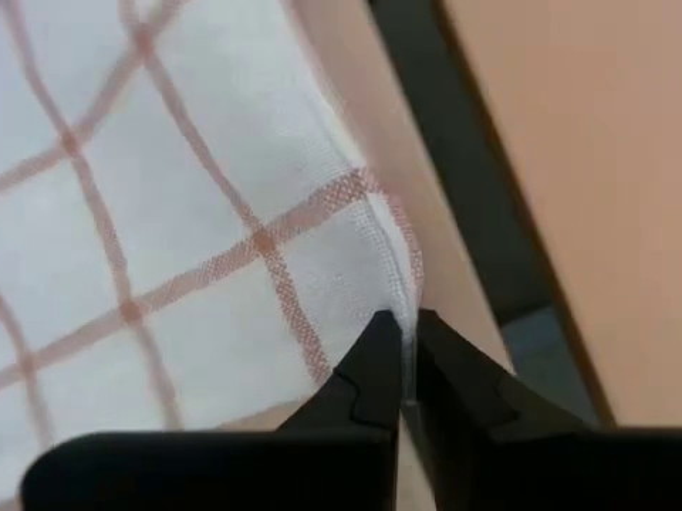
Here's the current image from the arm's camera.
distance between the point at (289,405) and the point at (442,440) (mm):
77
farther of the point at (475,383) and the point at (152,460):
point at (475,383)
the point at (533,398) depth (mm):
64
